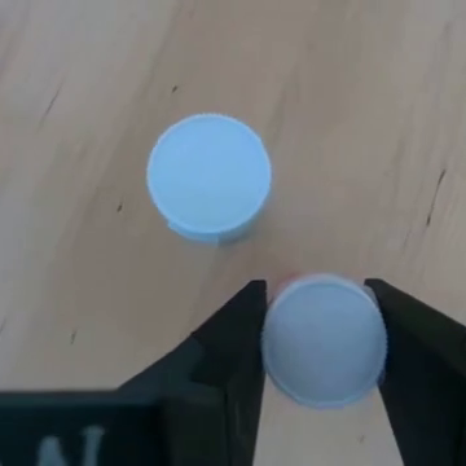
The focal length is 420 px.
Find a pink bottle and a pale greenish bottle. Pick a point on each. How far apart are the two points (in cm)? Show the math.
Pink bottle: pixel (321, 339), depth ≈ 8.3 cm
Pale greenish bottle: pixel (209, 175), depth ≈ 8.5 cm
Gap across the image ≈ 4.0 cm
Depth gap = 8.5 - 8.3 = 0.2 cm
Total distance = √(gap across the image² + depth gap²) = √(4.0² + 0.2²) = 4.0 cm
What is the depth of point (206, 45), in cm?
15.2
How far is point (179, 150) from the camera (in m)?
0.084
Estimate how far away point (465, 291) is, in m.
0.148
